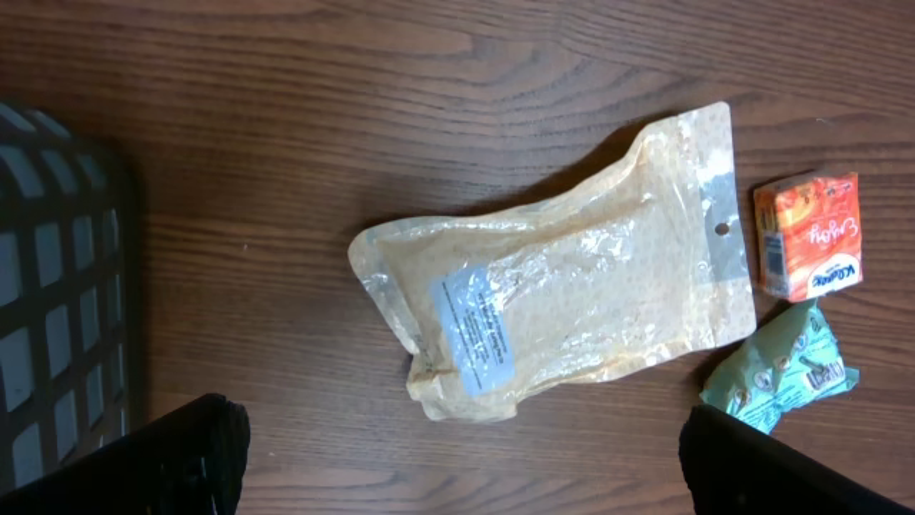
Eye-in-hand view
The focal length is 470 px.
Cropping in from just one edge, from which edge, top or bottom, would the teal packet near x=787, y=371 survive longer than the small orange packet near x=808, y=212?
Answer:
Top.
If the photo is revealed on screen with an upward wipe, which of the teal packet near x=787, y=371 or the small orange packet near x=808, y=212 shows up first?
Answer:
The teal packet.
